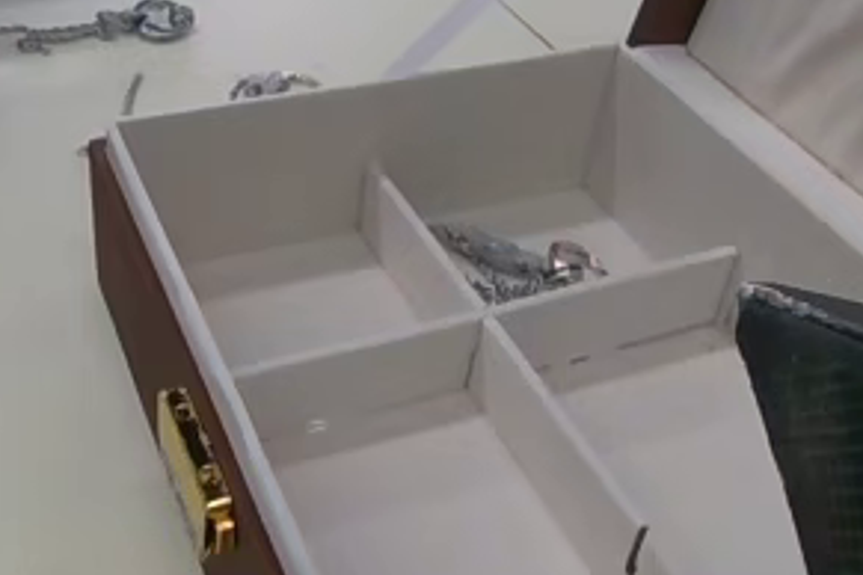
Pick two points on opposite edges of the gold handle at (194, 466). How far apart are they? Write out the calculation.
Physical size ≈ 3.7 cm
Endpoints: (167, 389), (224, 552)
Apparent size = sqrt((224 - 167)^2 + (552 - 389)^2) = 173 px
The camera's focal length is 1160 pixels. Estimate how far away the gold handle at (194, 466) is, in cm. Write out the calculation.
Depth = focal length * physical size / apparent size = 1160 * 3.7 / 173 = 24.8 cm
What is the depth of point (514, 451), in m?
0.290
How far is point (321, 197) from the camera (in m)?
0.348
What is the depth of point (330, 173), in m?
0.344
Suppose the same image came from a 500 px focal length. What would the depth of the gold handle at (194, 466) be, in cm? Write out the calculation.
Depth = focal length * physical size / apparent size = 500 * 3.7 / 173 = 10.7 cm
